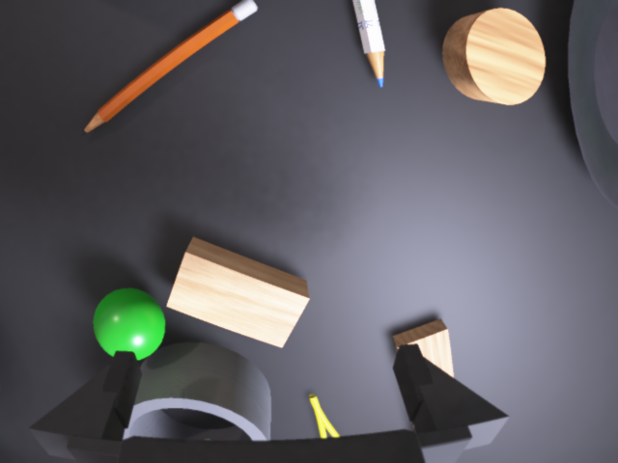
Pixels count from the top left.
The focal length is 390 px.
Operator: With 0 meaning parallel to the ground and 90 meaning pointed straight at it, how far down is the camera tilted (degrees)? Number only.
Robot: 68
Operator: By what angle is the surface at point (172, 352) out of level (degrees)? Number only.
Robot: 90
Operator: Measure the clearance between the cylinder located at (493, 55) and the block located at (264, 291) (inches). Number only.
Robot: 5.1
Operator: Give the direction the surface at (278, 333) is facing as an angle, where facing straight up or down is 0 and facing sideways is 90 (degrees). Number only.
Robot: 0
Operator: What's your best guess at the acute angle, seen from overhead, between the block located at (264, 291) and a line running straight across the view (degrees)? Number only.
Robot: 25
